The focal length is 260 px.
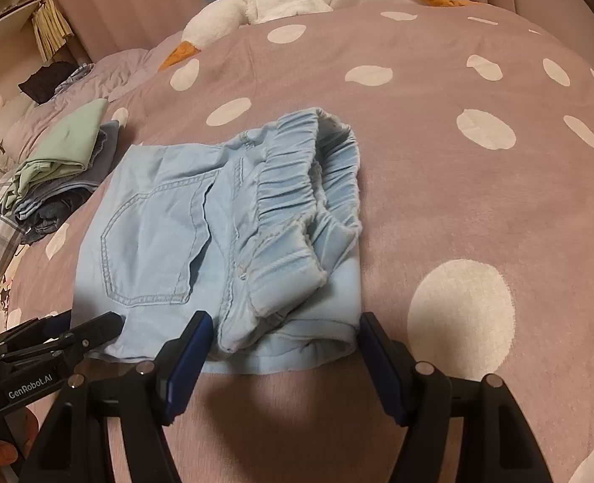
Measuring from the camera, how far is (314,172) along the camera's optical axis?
0.131 meters

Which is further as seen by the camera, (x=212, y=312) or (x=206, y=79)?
(x=206, y=79)

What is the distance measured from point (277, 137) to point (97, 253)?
17.6 cm

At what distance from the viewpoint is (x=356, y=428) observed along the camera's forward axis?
9.6cm

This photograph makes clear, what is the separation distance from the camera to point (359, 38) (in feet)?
0.996

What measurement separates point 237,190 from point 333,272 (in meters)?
0.086

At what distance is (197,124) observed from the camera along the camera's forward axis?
0.333 meters

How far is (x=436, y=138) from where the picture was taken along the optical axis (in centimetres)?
19.2

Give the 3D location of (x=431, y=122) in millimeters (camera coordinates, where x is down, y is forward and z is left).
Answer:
(-114, 206, -129)

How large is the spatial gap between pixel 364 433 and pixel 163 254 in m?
0.169

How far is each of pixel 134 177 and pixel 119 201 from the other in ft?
0.089

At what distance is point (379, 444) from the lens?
88mm

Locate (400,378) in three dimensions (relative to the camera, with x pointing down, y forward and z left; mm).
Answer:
(42, 68, -33)

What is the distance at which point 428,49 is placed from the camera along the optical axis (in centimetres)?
27.6

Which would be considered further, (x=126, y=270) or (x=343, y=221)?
(x=126, y=270)

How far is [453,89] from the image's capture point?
0.231m

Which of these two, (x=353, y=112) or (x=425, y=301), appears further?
(x=353, y=112)

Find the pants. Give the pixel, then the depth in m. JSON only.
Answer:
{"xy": [159, 237], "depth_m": 0.181}
